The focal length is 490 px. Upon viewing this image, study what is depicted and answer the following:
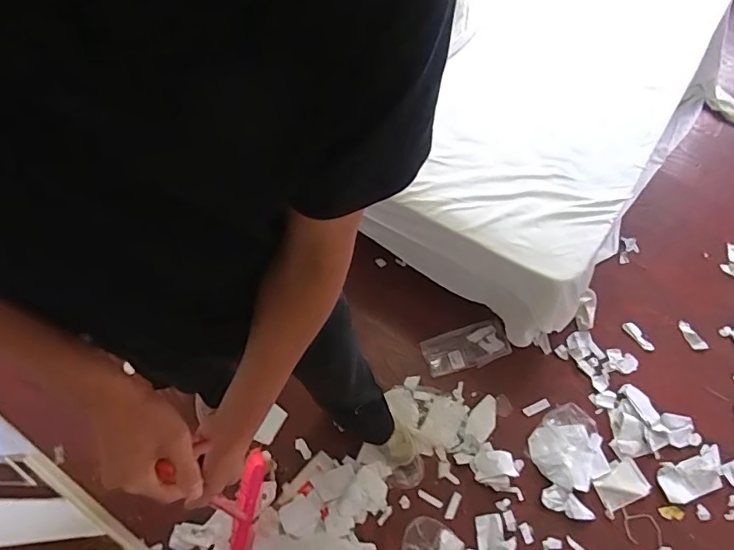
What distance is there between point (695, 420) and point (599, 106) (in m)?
1.038

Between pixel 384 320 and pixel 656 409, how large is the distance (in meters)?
0.905

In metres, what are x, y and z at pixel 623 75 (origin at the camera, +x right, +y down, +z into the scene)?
(0.866, -0.670, 1.586)

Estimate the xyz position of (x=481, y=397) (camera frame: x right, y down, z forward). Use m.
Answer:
(0.363, 0.389, 1.516)

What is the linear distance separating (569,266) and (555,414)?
523 millimetres

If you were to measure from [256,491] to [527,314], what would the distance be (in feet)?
2.953

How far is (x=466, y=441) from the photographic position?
144.7cm

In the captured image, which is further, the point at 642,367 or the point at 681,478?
the point at 642,367

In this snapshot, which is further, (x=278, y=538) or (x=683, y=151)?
(x=683, y=151)

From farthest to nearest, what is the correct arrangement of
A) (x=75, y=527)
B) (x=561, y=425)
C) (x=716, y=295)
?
(x=716, y=295) > (x=561, y=425) > (x=75, y=527)

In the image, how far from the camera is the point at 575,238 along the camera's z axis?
1256 millimetres

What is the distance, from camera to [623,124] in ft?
4.688

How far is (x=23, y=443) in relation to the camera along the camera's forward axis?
56.75 inches

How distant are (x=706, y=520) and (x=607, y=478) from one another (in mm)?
294

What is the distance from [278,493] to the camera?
4.576 feet

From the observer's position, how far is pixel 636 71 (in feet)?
5.152

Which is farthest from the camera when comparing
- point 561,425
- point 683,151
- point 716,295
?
point 683,151

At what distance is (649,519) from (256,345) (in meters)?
1.372

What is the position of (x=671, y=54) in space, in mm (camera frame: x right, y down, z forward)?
(1006, -726, 1544)

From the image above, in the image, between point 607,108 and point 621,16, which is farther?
point 621,16

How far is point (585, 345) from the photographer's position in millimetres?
1573

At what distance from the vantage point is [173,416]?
0.502 metres

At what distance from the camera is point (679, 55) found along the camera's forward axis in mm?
1531
